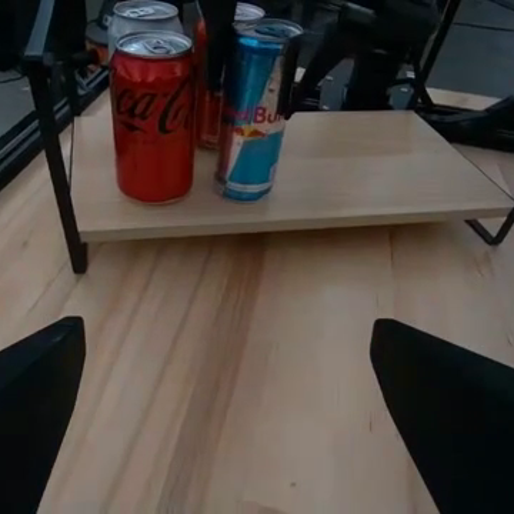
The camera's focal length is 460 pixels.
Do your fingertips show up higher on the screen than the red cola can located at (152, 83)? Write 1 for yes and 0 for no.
0.
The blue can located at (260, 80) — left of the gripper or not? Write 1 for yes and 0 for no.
0
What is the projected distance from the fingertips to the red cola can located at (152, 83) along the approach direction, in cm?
24cm.
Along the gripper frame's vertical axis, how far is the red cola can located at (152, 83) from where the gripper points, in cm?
Up: 6cm.
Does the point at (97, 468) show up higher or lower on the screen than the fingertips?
Lower.
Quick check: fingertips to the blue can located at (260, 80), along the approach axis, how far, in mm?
272mm.
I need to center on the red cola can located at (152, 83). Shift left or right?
Left.
